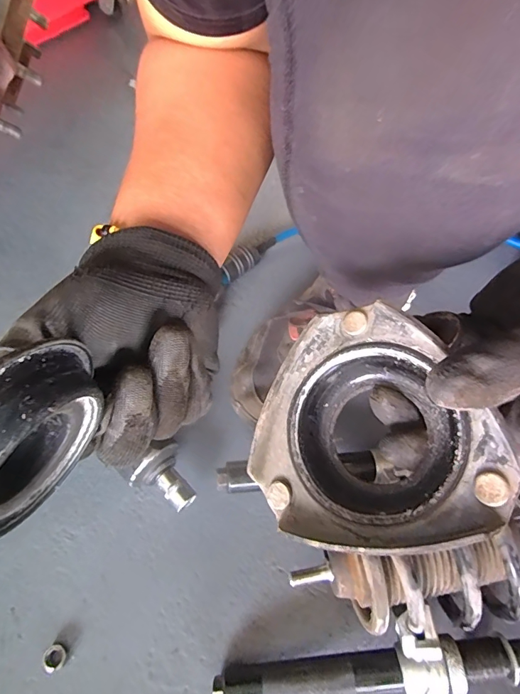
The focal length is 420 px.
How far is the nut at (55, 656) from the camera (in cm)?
38.8
